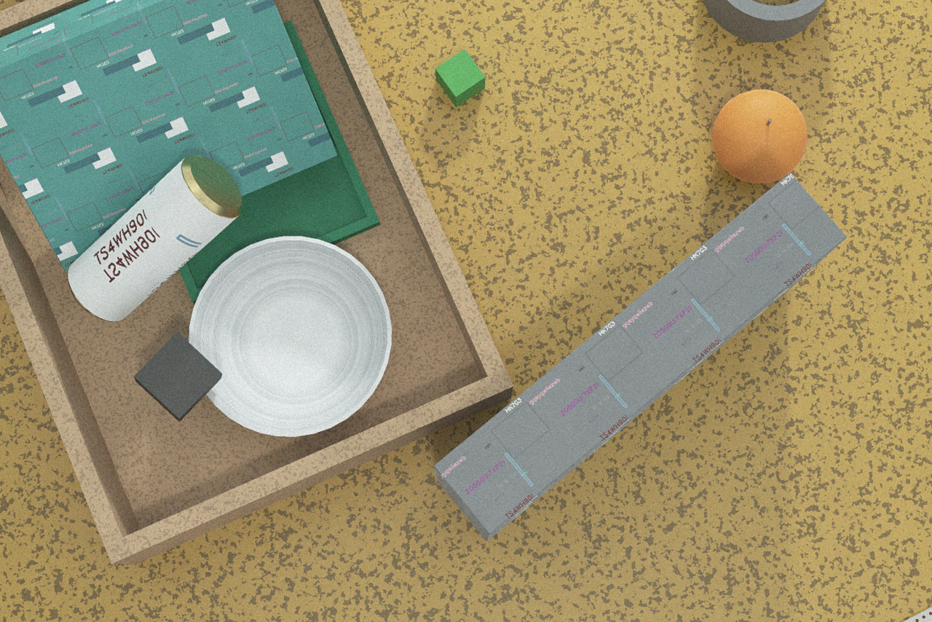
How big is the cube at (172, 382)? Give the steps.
Actual size ≈ 4.4 cm
Endpoints: (156, 400), (199, 353)
Apparent size = √((199 − 156)² + (400 − 353)²) = 64 px
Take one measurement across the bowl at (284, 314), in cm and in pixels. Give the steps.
Actual size ≈ 14.5 cm
Endpoints: (259, 241), (324, 429)
Apparent size = √((324 − 259)² + (429 − 241)²) = 199 px
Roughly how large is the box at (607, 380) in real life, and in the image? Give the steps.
Actual size ≈ 29.6 cm
Endpoints: (457, 506), (818, 205)
Apparent size = √((818 − 457)² + (506 − 205)²) = 470 px
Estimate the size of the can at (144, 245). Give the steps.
Actual size ≈ 14.0 cm
Endpoints: (80, 304), (227, 172)
Apparent size = √((227 − 80)² + (304 − 172)²) = 198 px
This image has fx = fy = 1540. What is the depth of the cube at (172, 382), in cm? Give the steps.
Depth = focal length × actual size / apparent size = 1540 × 4.4 / 64 = 105.9 cm
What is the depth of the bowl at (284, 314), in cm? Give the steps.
Depth = focal length × actual size / apparent size = 1540 × 14.5 / 199 = 112.2 cm
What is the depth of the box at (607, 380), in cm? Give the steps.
Depth = focal length × actual size / apparent size = 1540 × 29.6 / 470 = 97.0 cm
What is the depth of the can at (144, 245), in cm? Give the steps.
Depth = focal length × actual size / apparent size = 1540 × 14.0 / 198 = 108.9 cm
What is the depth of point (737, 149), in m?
1.121
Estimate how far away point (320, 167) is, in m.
1.170
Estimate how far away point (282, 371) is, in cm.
114.2
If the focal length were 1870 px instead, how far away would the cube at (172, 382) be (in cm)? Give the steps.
Depth = focal length × actual size / apparent size = 1870 × 4.4 / 64 = 128.6 cm
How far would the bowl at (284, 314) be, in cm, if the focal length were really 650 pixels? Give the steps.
Depth = focal length × actual size / apparent size = 650 × 14.5 / 199 = 47.4 cm
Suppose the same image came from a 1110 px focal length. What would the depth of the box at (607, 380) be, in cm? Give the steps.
Depth = focal length × actual size / apparent size = 1110 × 29.6 / 470 = 69.9 cm
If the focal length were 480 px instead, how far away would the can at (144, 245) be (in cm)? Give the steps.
Depth = focal length × actual size / apparent size = 480 × 14.0 / 198 = 33.9 cm
